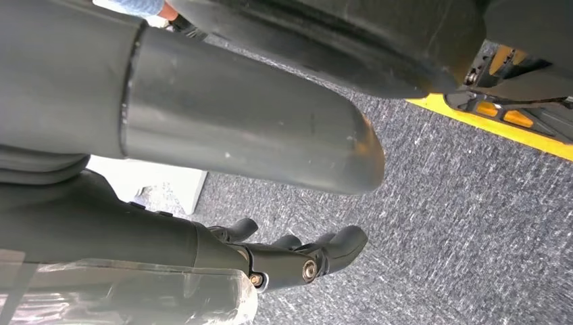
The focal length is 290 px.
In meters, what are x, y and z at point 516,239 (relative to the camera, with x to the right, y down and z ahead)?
(0.176, 0.055, 0.220)

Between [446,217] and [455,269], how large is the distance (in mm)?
44

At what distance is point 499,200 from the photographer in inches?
8.91

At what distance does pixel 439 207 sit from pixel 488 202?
0.04 m

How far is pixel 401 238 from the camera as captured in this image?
0.27m

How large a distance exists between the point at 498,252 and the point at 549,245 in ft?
0.10

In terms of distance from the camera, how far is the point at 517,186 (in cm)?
22.0

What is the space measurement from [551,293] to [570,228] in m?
0.05

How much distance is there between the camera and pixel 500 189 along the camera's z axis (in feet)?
0.74

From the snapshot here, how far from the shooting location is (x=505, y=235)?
0.22 meters

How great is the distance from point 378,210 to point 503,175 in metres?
0.11

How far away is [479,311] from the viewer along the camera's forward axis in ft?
0.76

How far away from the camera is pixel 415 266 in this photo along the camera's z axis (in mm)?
262

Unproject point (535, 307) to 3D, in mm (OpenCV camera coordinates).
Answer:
(185, 104, 213)

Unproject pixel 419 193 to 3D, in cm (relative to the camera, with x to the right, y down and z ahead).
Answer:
(12.2, 2.5, 26.2)

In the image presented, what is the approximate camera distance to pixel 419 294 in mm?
259

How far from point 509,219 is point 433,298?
92 millimetres

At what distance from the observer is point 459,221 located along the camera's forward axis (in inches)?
9.55
